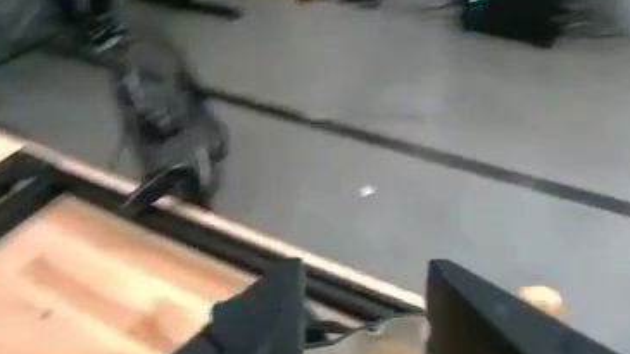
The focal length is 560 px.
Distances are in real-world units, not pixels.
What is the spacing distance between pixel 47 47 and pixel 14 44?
8.50 inches

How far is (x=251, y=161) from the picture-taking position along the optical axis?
205.4 cm

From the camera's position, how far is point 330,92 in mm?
2411

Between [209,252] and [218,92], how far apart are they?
206.0cm

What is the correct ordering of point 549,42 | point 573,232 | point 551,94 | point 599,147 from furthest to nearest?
point 549,42 → point 551,94 → point 599,147 → point 573,232

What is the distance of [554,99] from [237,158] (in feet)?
4.197

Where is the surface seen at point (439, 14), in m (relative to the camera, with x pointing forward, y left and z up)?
(2.930, -0.652, 0.850)

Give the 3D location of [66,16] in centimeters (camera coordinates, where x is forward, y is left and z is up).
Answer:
(292.1, 129.5, 83.6)

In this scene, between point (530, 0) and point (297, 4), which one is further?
point (297, 4)

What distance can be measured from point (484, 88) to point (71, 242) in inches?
81.88

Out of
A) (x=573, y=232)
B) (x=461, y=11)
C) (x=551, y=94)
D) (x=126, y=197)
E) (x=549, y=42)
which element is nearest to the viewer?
(x=126, y=197)

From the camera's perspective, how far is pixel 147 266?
491 mm

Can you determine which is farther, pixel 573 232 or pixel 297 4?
pixel 297 4

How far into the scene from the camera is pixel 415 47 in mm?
2675

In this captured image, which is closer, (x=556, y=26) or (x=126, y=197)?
(x=126, y=197)

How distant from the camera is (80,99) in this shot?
2.549 meters

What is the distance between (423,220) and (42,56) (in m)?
2.287

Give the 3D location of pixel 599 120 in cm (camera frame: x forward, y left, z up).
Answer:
(208.3, -107.1, 21.4)

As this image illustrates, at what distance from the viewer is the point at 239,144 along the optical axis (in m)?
2.154

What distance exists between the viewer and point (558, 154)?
1.946 meters

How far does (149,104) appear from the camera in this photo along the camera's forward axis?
5.307 feet

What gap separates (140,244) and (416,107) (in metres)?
1.861

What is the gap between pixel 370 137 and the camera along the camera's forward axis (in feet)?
6.952
